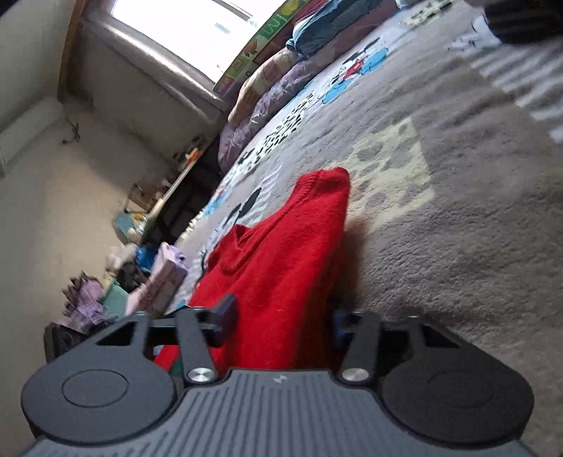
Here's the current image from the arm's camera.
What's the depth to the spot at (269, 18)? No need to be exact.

108 centimeters

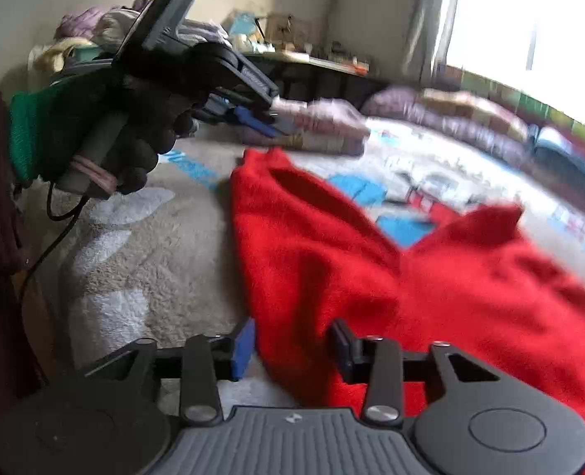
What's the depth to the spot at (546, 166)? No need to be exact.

89 centimeters

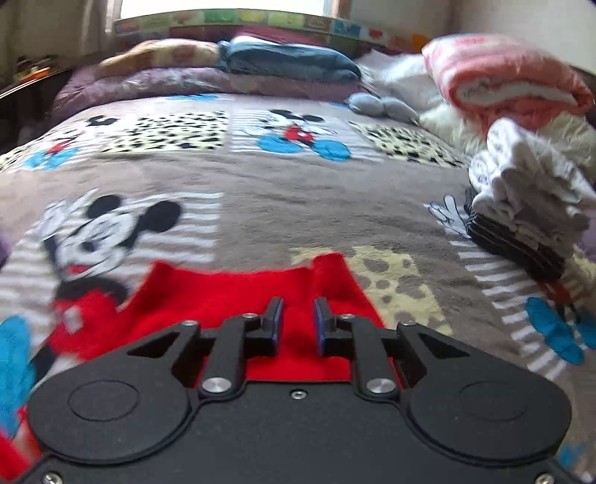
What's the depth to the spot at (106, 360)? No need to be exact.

6 centimeters

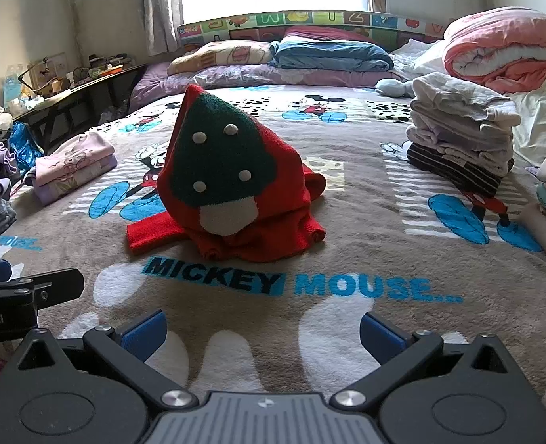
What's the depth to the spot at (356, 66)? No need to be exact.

120 centimeters

